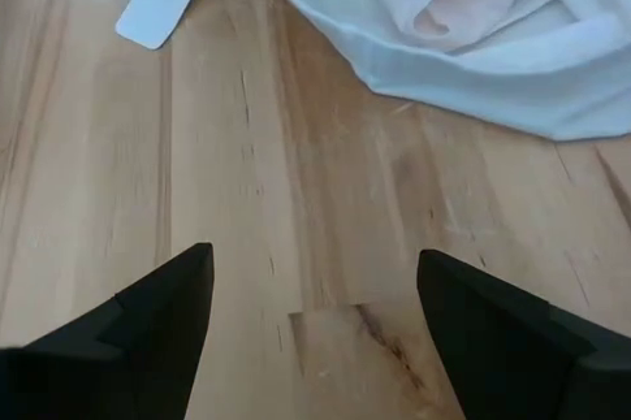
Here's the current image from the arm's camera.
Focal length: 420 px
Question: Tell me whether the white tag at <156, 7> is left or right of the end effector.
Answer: left

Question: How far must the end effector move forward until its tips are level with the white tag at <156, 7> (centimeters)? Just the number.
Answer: 14.0

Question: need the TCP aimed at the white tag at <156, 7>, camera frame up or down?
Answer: up

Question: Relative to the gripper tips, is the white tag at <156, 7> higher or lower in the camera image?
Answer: higher

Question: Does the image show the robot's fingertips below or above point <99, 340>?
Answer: above

